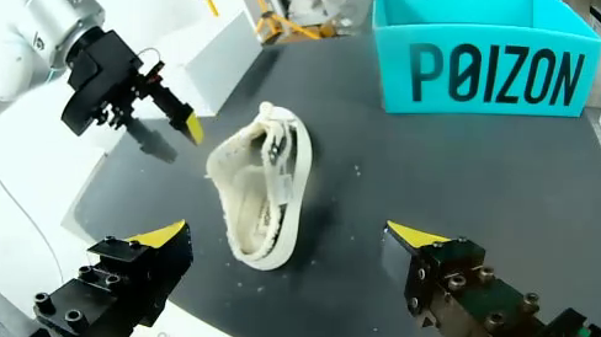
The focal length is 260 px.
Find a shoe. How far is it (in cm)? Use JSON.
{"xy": [260, 183], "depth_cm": 33.7}
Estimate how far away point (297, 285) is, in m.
0.273
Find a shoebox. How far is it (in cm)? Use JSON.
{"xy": [490, 71], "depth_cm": 27.8}
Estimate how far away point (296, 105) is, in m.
0.508
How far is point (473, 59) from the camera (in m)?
0.278
